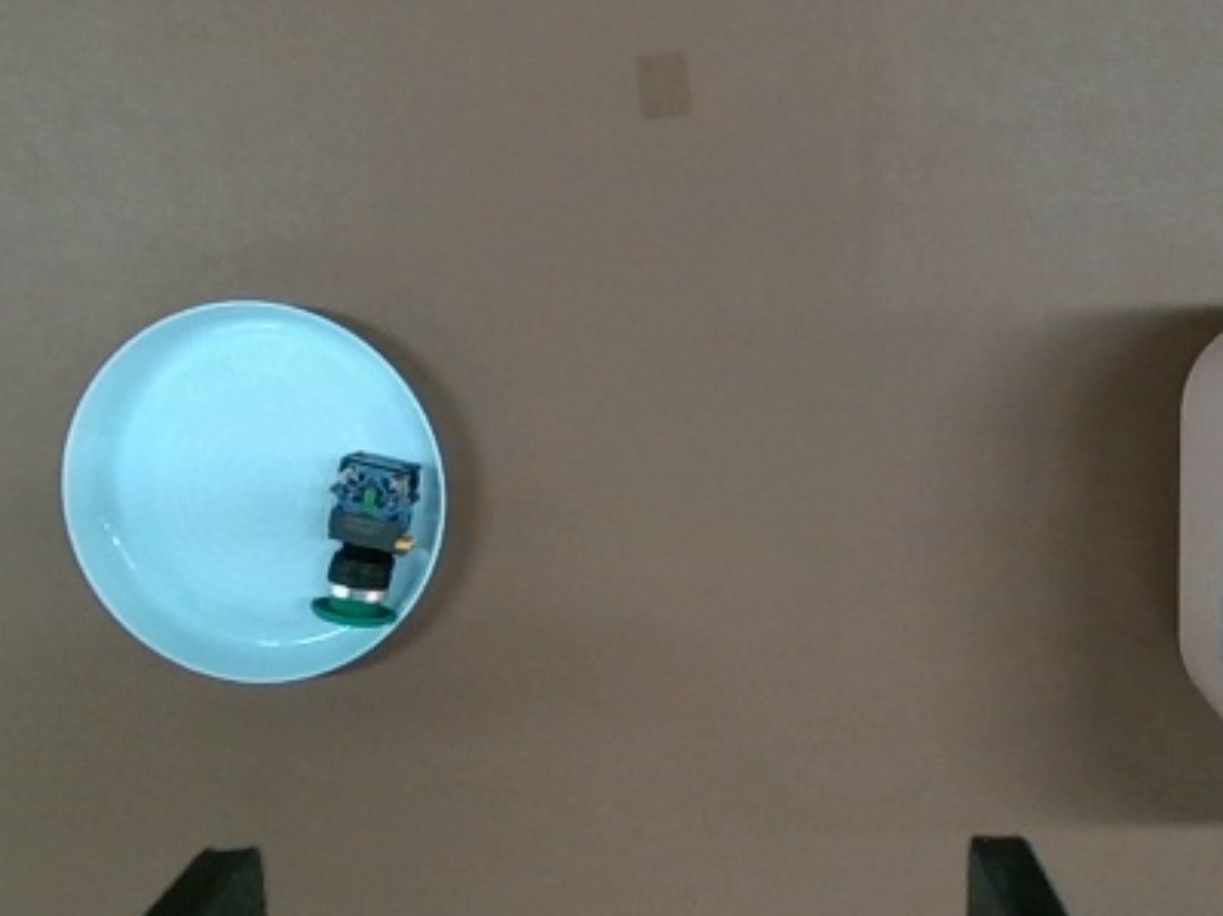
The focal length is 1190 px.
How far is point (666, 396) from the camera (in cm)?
57.2
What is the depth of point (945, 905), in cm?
59.5
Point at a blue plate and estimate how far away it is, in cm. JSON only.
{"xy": [170, 494], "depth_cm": 58.3}
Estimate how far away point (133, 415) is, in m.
0.578
